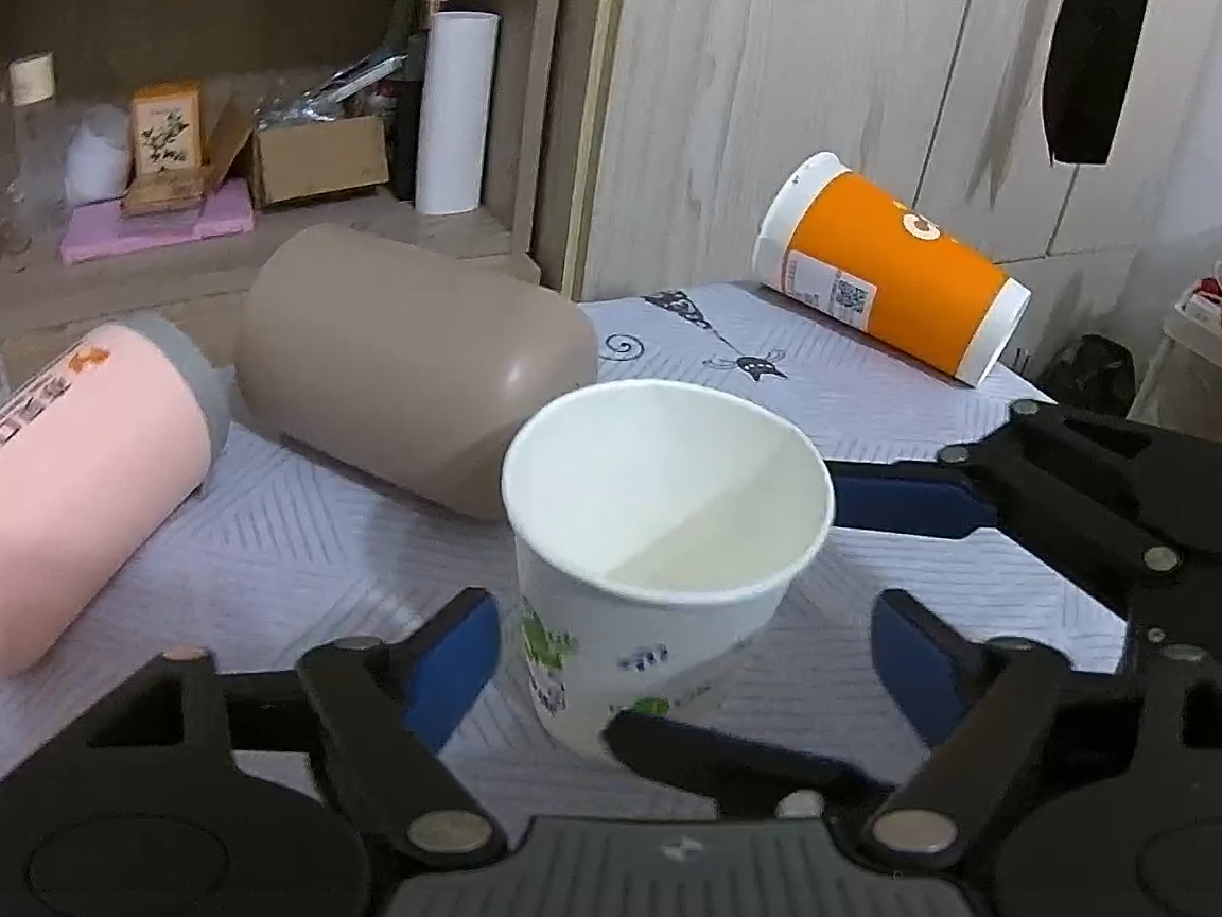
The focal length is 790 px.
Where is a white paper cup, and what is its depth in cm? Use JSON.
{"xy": [659, 547], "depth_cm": 19.5}
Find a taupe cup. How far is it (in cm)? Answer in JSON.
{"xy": [413, 368], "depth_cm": 21.9}
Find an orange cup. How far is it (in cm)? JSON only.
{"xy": [889, 269], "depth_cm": 38.2}
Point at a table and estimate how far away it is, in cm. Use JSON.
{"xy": [245, 568], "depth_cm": 21.3}
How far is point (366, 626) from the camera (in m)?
0.21
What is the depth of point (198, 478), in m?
0.22
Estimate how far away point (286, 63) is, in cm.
68.0
